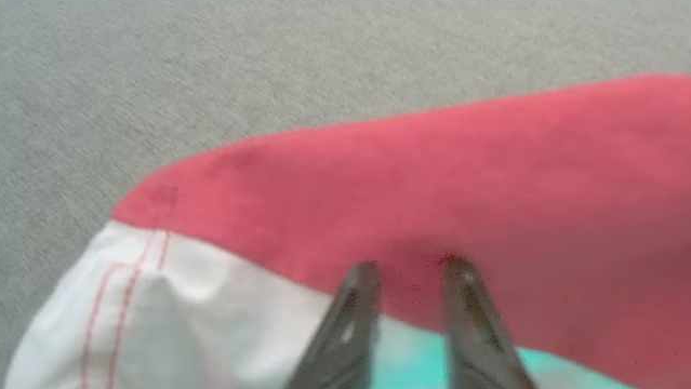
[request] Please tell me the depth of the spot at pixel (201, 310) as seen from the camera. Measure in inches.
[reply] The depth is 4.2 in.
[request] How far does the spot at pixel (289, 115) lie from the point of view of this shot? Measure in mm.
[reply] I'd estimate 200 mm.
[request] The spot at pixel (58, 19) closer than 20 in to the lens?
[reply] Yes.
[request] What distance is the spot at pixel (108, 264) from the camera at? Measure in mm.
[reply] Estimated at 109 mm.
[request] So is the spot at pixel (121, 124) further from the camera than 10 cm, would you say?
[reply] Yes.
